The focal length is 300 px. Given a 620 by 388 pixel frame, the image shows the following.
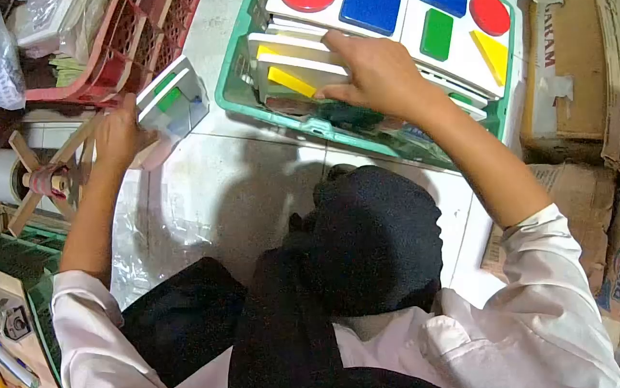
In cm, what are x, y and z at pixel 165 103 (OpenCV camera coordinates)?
(-23.2, -14.8, 42.1)

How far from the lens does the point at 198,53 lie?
593 millimetres

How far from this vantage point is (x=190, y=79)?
0.454 meters

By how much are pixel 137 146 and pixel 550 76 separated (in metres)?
0.915

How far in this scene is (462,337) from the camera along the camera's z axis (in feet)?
0.573

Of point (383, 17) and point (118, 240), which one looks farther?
point (118, 240)

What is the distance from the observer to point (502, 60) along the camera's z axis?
0.385 meters

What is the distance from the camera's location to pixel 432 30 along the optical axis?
0.375m

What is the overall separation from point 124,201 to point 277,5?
1.834 feet

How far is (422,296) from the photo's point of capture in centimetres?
26.4

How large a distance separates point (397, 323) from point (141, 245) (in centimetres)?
63.6

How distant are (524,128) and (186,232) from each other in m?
0.923

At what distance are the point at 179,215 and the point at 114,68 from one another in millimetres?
367

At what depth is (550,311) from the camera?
0.149 metres

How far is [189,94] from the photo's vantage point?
1.557 ft

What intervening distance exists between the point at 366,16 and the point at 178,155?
48.7 centimetres

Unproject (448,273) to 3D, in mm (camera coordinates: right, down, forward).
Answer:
(370, 208, 711)

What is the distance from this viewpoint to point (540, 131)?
1.921 ft

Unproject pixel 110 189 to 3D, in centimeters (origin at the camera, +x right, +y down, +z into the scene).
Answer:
(-26.3, -1.0, 32.5)
